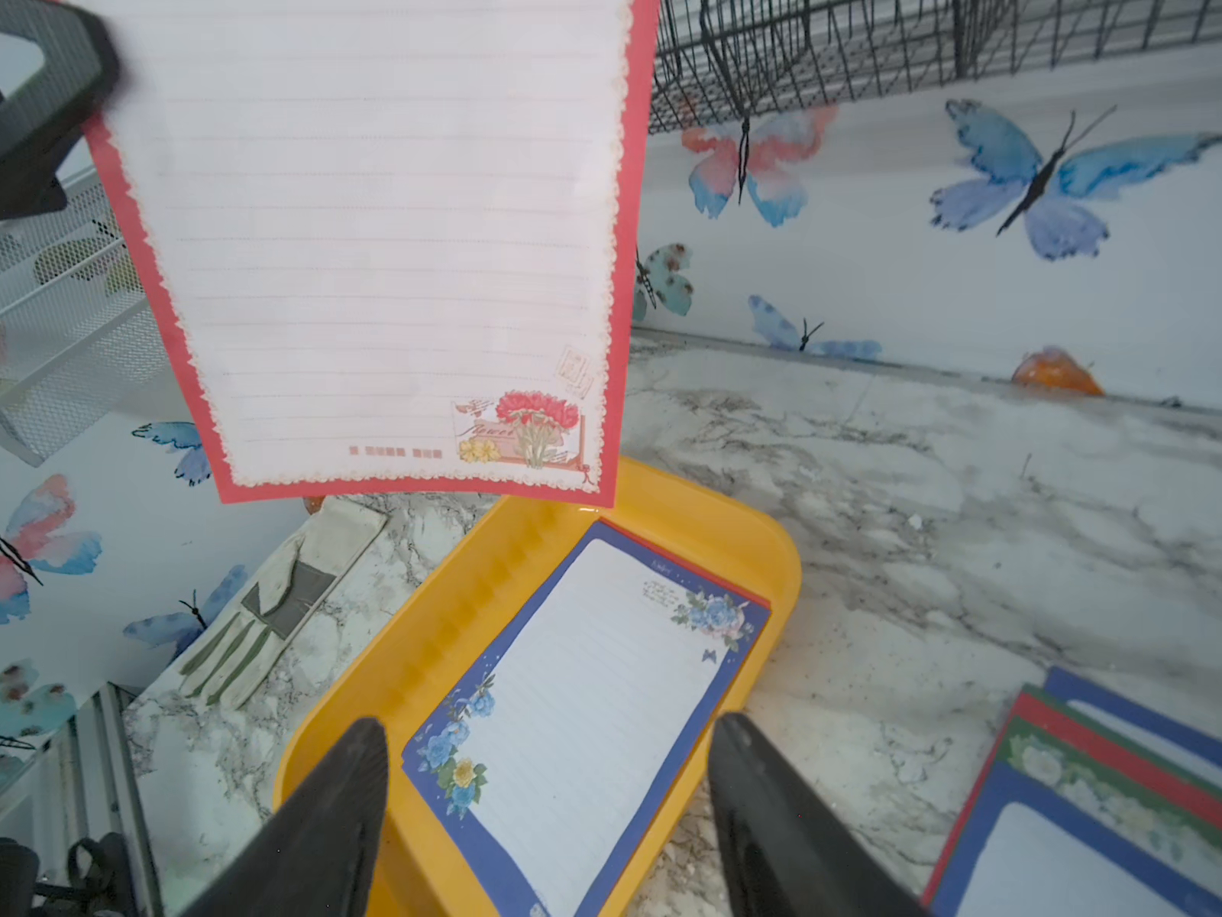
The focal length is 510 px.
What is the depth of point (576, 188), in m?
0.148
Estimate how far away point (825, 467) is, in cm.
44.5
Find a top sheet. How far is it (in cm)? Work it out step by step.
Location: (371, 170)
Edges: (130, 252), (633, 252)
Span in pixels = 633 − 130 = 503 px
Actual span ≈ 15.3 cm
Distance from the camera = focal length × actual span / span in pixels = 510 × 15.3 / 503 = 15.5 cm
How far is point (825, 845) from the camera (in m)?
0.065
